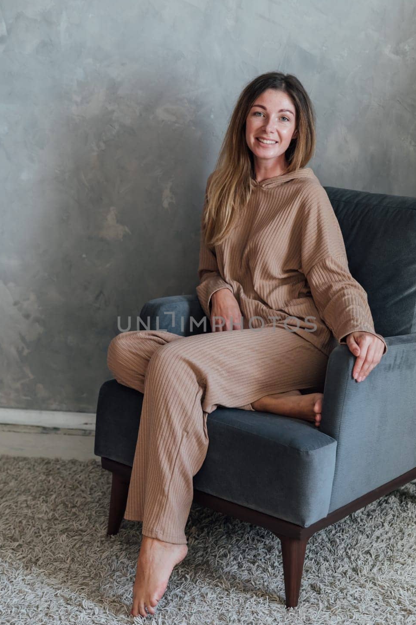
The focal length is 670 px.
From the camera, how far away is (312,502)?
57.8 inches

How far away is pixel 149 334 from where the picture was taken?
1800 mm

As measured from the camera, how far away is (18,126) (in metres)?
2.44

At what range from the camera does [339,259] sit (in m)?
1.84

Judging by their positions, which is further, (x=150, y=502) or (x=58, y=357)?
(x=58, y=357)

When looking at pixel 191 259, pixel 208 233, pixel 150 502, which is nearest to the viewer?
pixel 150 502

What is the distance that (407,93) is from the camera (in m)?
2.23

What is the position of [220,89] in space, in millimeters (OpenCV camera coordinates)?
(44, -776, 2337)

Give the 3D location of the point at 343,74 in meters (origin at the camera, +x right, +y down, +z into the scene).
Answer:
(0.46, -0.80, 2.25)

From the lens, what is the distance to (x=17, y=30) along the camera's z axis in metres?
2.37

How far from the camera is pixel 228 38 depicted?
7.50 feet

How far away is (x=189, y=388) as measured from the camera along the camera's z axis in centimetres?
159

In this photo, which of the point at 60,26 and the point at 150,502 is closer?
the point at 150,502

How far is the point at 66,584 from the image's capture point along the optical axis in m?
1.62

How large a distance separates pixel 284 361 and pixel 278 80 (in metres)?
0.85

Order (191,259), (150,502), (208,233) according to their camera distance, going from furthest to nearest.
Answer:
(191,259) → (208,233) → (150,502)

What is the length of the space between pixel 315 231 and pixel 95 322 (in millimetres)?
1033

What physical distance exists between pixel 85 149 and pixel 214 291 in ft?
2.72

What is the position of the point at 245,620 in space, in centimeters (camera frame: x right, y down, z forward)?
(9, 70, 150)

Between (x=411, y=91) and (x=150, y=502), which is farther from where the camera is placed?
(x=411, y=91)

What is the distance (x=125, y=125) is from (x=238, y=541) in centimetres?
147

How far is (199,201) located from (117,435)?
1001mm

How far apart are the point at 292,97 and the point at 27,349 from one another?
1.37 m
